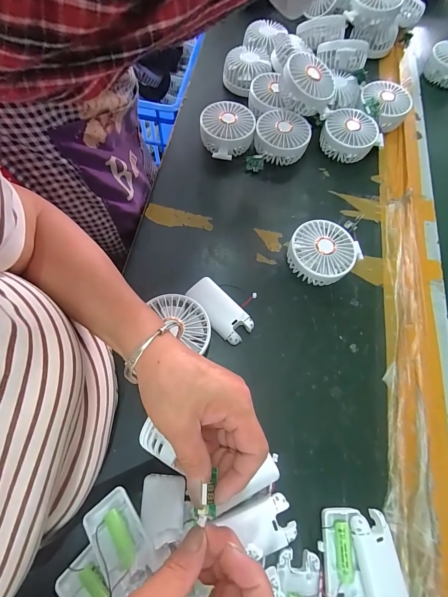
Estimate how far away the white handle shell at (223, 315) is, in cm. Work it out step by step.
Opposite edges: (189, 289), (241, 341)
Physical span ≈ 9.6 cm
Span in pixels = √((241 − 189)² + (341 − 289)²) = 74 px
Focal length ≈ 300 px
Depth = focal length × physical span ÷ span in pixels = 300 × 9.6 ÷ 74 = 38.9 cm
